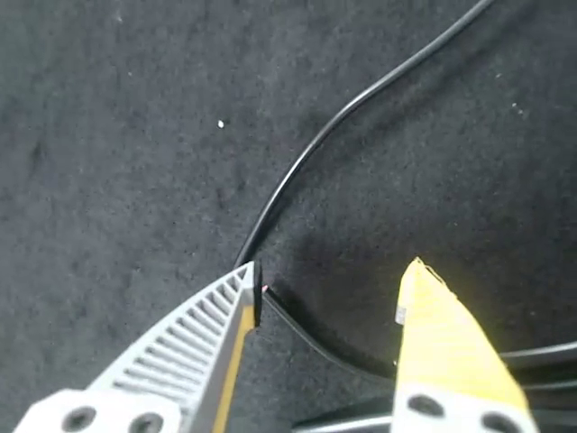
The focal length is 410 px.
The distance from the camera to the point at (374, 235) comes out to 13.0 cm.
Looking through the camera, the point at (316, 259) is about 13.4 cm away.
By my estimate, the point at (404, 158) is 12.6 cm from the camera.
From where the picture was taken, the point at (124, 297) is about 15.1 cm away.
